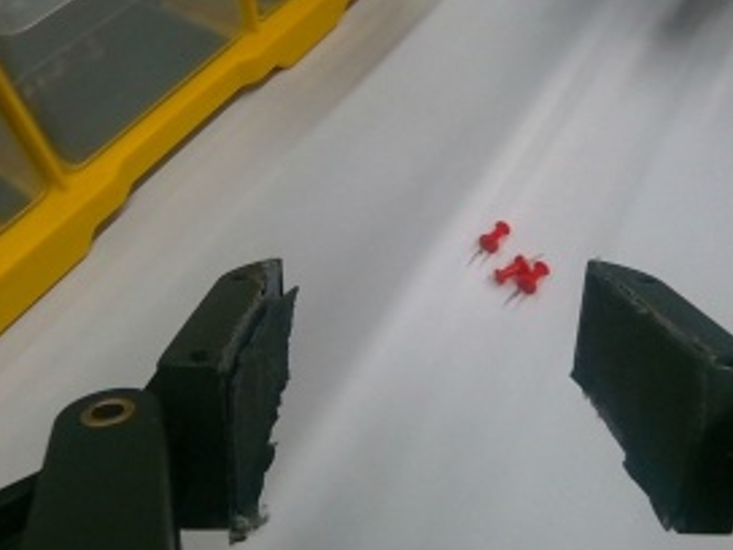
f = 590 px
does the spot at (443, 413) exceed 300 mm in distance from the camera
no

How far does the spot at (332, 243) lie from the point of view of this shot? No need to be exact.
251 mm

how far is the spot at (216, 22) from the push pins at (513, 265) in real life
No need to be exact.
172 mm

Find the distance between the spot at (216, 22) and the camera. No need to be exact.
266 mm

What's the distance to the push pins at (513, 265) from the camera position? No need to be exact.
239 mm

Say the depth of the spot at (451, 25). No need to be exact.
332 mm

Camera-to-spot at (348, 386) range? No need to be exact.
217 mm

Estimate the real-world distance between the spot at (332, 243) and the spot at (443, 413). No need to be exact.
86 mm

